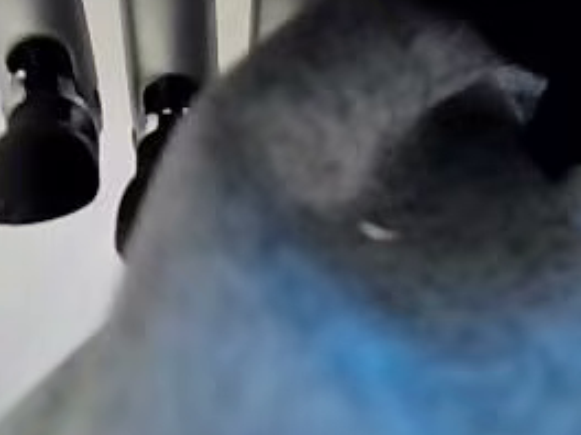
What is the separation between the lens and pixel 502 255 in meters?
0.07

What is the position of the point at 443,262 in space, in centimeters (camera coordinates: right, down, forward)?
(1.5, 0.5, 7.2)

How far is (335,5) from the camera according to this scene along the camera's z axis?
75 millimetres

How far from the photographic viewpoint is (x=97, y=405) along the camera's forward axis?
0.07 meters

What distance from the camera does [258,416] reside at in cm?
6.3

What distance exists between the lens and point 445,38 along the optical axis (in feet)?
0.24

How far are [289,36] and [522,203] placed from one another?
3.1 cm

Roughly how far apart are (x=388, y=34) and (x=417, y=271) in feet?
0.08

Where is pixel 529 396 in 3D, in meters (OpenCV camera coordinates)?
(0.022, 0.017, 0.065)

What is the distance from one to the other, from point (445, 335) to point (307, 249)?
0.051 ft

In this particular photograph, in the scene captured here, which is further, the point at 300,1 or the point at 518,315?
the point at 300,1

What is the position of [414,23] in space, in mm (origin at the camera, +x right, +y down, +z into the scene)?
(12, -20, 72)

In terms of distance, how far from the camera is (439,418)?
0.06 meters

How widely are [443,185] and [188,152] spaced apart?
28 millimetres

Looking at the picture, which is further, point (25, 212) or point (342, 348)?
point (25, 212)

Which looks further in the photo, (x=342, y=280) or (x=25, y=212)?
(x=25, y=212)

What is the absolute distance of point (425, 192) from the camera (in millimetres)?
75

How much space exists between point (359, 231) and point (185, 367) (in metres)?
0.02

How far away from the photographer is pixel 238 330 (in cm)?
6.6

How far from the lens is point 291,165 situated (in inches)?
2.79
